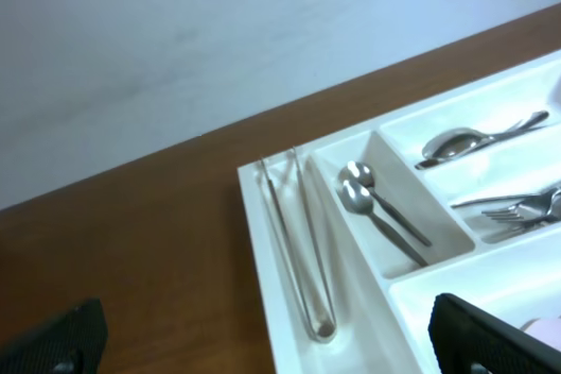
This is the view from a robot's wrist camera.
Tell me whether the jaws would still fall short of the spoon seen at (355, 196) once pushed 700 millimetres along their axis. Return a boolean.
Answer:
false
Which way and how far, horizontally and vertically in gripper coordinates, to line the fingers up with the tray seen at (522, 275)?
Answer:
In the gripper's frame, pointing the fingers straight at the tray seen at (522, 275) calls for a shift of 204 millimetres to the right and 110 millimetres down.
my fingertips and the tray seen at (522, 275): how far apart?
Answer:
Distance is 275 millimetres.
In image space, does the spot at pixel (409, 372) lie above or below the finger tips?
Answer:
In the photo, the spot at pixel (409, 372) is below the finger tips.
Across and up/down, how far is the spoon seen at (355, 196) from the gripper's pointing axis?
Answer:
Shift 96 millimetres to the right and 103 millimetres down.
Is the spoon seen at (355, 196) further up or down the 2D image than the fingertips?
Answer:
The spoon seen at (355, 196) is further up in the 2D image.
